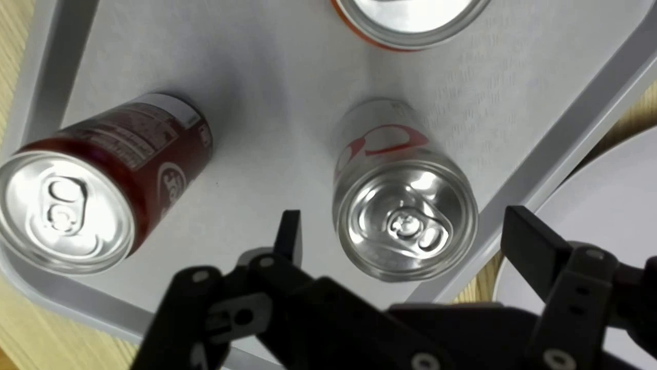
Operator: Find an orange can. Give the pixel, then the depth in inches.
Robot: 410,16, 5 inches
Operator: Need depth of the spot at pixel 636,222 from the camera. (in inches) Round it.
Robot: 10 inches
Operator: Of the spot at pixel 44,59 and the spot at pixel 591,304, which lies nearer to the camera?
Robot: the spot at pixel 591,304
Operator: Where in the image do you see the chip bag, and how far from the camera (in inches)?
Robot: chip bag not visible
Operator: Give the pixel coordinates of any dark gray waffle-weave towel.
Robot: not found
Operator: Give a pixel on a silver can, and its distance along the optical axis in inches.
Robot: 405,221, 6 inches
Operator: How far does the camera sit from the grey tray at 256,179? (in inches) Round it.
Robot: 10 inches
